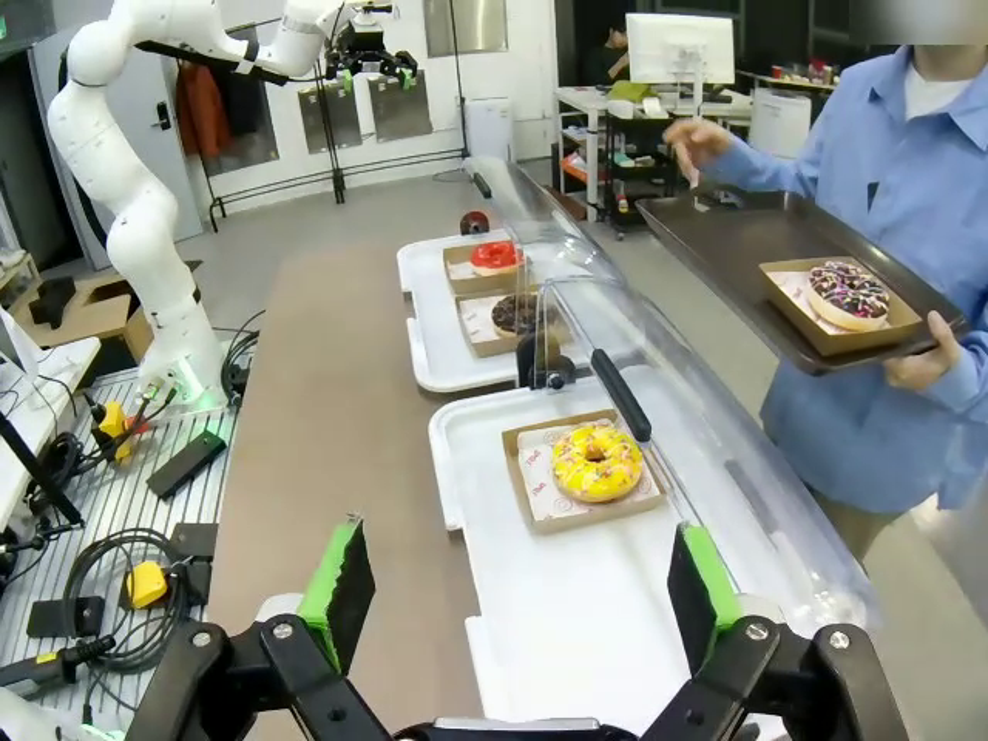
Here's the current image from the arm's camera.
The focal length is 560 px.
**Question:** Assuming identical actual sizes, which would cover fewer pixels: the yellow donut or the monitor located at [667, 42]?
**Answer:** the monitor

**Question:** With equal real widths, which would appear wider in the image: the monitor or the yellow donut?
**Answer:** the yellow donut

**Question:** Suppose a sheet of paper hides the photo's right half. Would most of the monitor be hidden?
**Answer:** yes

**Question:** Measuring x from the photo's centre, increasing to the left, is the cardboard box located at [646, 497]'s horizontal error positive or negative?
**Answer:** negative

